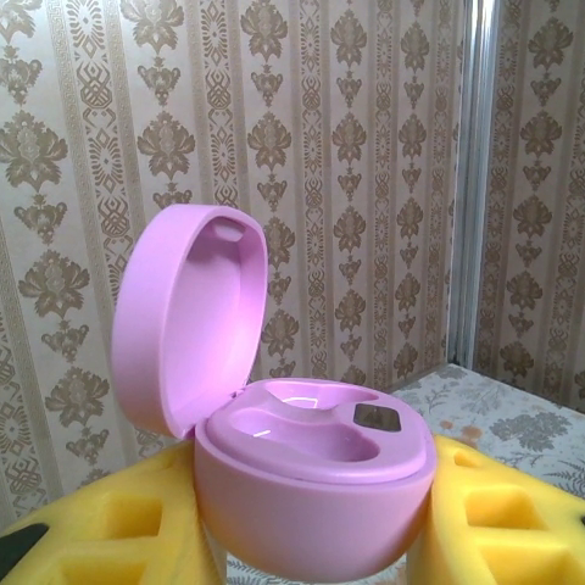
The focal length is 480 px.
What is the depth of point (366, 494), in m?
0.060
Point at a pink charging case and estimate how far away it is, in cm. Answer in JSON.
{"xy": [315, 469], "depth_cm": 6.1}
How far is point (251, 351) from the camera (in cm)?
11.4
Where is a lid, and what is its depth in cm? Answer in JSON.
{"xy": [193, 295], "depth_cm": 9.5}
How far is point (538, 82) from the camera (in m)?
0.758
